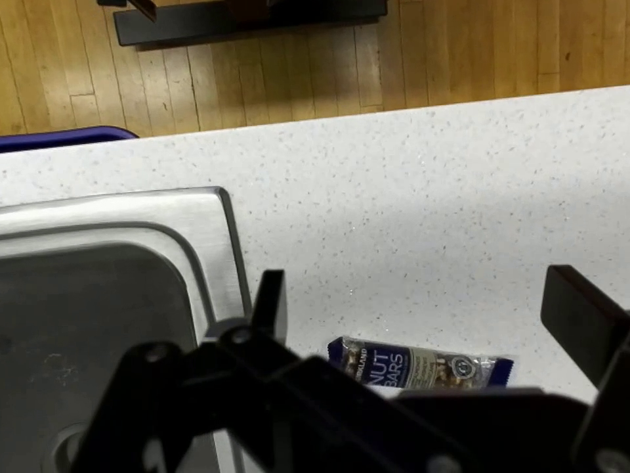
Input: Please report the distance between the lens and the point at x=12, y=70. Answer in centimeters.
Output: approx. 115.5 centimetres
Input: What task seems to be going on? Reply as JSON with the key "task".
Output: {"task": "picking up a wrapped snack from the counter"}
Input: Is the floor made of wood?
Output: Yes, it looks like wood.
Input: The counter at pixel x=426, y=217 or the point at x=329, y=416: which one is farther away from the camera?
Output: the counter at pixel x=426, y=217
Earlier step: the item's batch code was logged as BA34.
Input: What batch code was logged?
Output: BA34
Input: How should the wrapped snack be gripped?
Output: Grip it gently across the middle so the snack inside isn't crushed.
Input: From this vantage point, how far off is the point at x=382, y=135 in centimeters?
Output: approx. 37.5 centimetres
